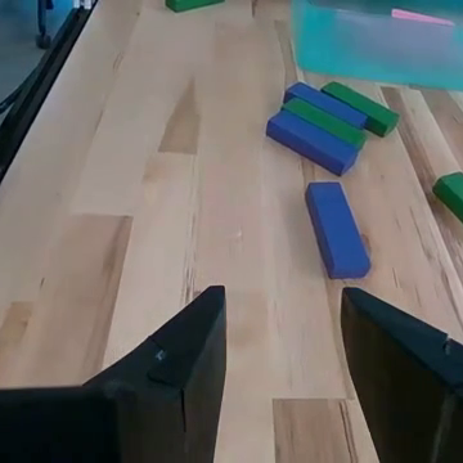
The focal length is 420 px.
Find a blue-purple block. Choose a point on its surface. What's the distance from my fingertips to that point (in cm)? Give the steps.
Where the fingertips would meet: pixel (295, 303), depth ≈ 10.9 cm
Blue-purple block: pixel (335, 228), depth ≈ 28.1 cm
Ahead = object depth − fingertip depth = 28.1 − 10.9 = 17.2 cm
Right of the fingertips ≈ 4.3 cm
Down from the fingertips ≈ -2.1 cm
Total distance = √(ahead² + right² + down²) = √(17.2² + 4.3² + (-2.1)²) = 17.9 cm
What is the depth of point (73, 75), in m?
0.39
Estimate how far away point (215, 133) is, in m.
0.35
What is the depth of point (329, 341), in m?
0.24
